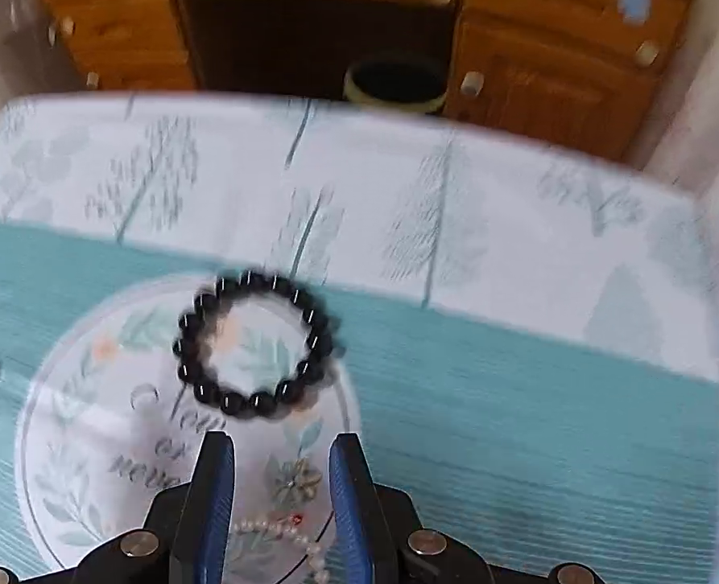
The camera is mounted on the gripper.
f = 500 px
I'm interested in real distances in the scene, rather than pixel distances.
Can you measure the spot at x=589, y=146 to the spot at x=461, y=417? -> About 74.4 centimeters apart.
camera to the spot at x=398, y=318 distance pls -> Looks like 29.1 centimeters.
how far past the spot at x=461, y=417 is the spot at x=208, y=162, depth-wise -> It's 9.3 centimeters farther away.
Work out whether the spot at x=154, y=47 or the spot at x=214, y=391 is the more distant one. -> The spot at x=154, y=47 is further away.
